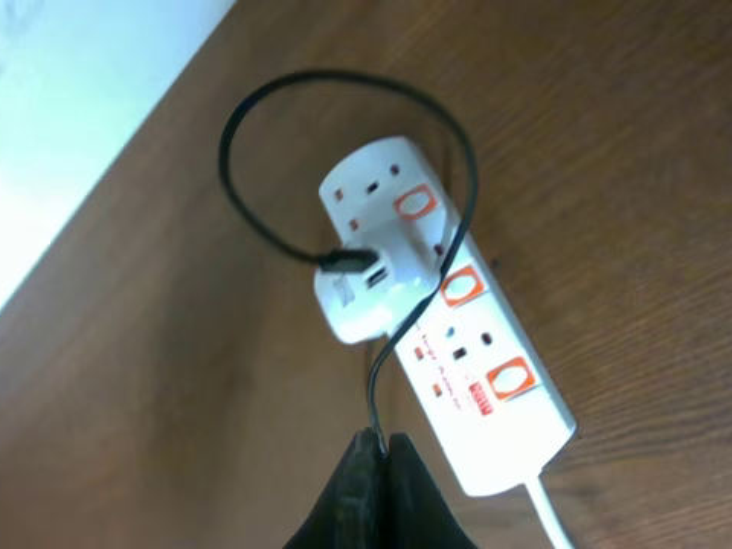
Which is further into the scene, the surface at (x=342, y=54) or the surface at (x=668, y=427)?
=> That would be the surface at (x=342, y=54).
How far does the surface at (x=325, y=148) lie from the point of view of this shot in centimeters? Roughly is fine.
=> Looks like 35 centimetres.
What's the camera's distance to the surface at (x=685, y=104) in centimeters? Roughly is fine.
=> Around 23 centimetres.
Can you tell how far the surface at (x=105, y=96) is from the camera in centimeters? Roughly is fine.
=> That's 42 centimetres.
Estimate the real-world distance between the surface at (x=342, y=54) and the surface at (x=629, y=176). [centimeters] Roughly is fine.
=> roughly 21 centimetres
